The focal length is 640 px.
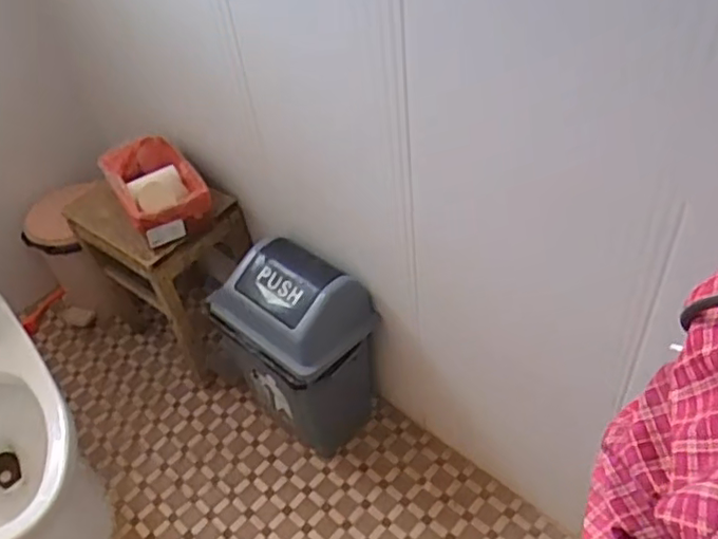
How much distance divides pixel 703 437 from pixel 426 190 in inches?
32.47

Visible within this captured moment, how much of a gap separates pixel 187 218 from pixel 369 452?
70.4cm

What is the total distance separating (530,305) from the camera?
106.8 centimetres

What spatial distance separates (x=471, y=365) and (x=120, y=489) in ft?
3.070

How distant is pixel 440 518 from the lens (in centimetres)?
142.3

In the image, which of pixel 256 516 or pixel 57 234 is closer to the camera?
pixel 256 516

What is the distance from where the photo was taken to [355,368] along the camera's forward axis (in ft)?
4.561

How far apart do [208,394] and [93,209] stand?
0.568 m

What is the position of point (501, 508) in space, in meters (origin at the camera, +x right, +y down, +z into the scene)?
(0.313, 0.527, 1.419)

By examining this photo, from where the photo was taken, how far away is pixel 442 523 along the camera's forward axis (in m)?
1.415

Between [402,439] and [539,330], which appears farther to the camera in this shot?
[402,439]

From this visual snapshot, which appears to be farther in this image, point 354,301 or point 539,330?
point 354,301

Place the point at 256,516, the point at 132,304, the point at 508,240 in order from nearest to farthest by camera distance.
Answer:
1. the point at 508,240
2. the point at 256,516
3. the point at 132,304

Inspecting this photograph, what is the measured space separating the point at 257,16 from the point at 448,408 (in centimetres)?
98.4

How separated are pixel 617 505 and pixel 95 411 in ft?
5.414

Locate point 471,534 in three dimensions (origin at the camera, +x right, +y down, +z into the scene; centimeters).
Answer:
(24.2, 57.0, 138.9)

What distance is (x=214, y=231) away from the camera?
63.08 inches

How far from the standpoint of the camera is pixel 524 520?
1.395 m

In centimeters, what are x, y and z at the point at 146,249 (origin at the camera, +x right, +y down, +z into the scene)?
(-48.0, -4.4, 145.4)

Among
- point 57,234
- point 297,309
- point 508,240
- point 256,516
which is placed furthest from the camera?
point 57,234

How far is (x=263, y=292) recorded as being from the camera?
136.8 cm

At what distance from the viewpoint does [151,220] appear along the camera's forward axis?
139.6 cm

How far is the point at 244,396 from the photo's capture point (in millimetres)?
1721
